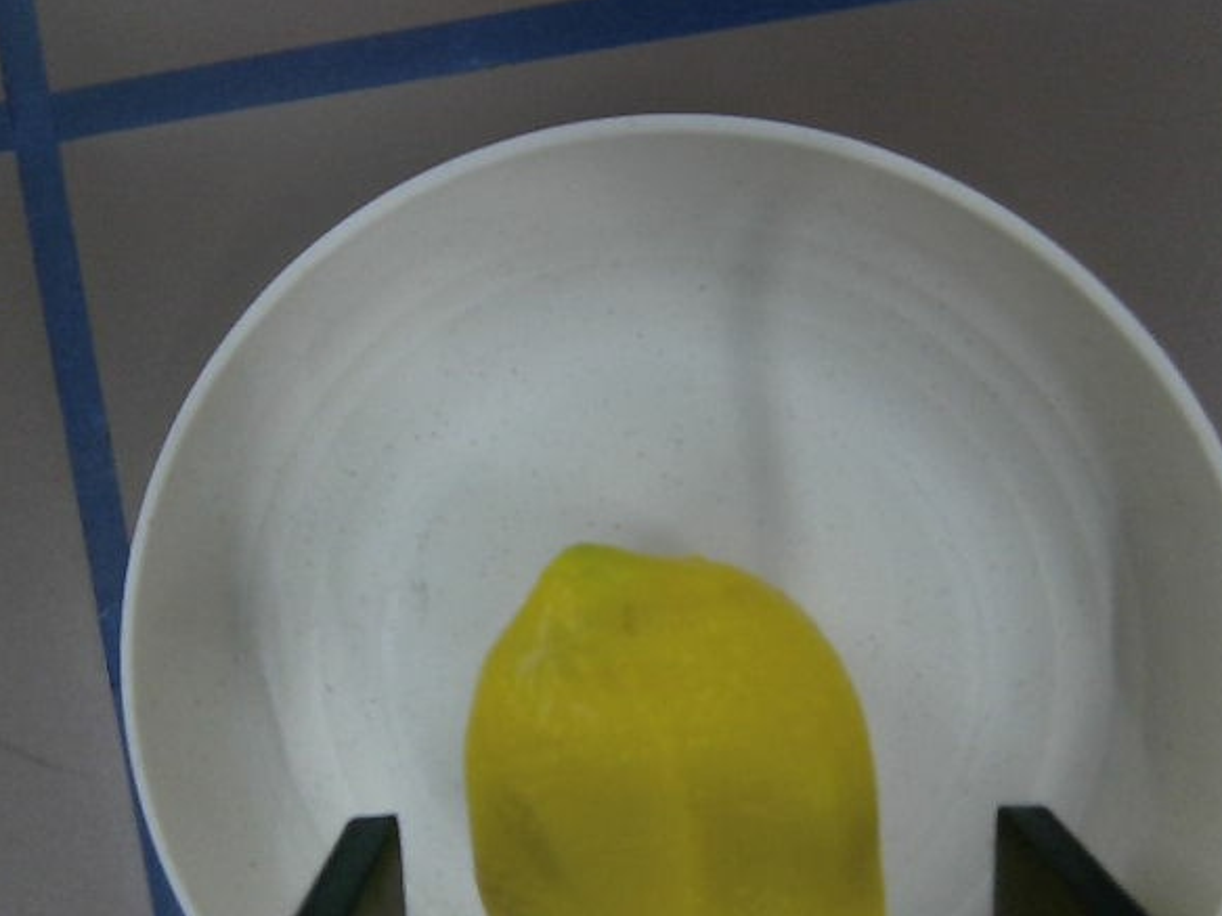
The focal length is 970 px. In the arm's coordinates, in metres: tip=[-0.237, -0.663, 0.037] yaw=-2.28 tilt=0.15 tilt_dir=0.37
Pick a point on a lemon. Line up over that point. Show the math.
Lemon: at (673, 784)
Going straight down, the gripper lands at: (692, 833)
Offset right in the picture ≈ -0.001 m
Offset up in the picture ≈ 0.016 m
Picture right, in the arm's axes = (cos(yaw), sin(yaw)) = (cos(-2.28), sin(-2.28)) = (-0.651, -0.759)
Picture up, in the arm's axes = (-sin(yaw), cos(yaw)) = (0.759, -0.651)
Move = offset right · picture right + offset up · picture up = -0.001 · (-0.651, -0.759) + 0.016 · (0.759, -0.651) = (0.013, -0.010) m
Target = tip + move = (-0.237, -0.663) + (0.013, -0.010) = (-0.224, -0.673) m
Distance to move = √(0.013² + (-0.010)²) = 0.016 m
Lined up already (within 0.02 m)? 0.016 < 0.02, so yes
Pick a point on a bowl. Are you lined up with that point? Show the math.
Bowl: at (753, 344)
Going straight down, the gripper lands at: (692, 833)
Offset right in the picture ≈ 0.011 m
Offset up in the picture ≈ 0.082 m
Picture right, in the arm's axes = (cos(yaw), sin(yaw)) = (cos(-2.28), sin(-2.28)) = (-0.651, -0.759)
Picture up, in the arm's axes = (-sin(yaw), cos(yaw)) = (0.759, -0.651)
Move = offset right · picture right + offset up · picture up = 0.011 · (-0.651, -0.759) + 0.082 · (0.759, -0.651) = (0.055, -0.062) m
Target = tip + move = (-0.237, -0.663) + (0.055, -0.062) = (-0.182, -0.725) m
Distance to move = √(0.055² + (-0.062)²) = 0.083 m
Lined up (within 0.02 m)? 0.083 ≥ 0.02, so no
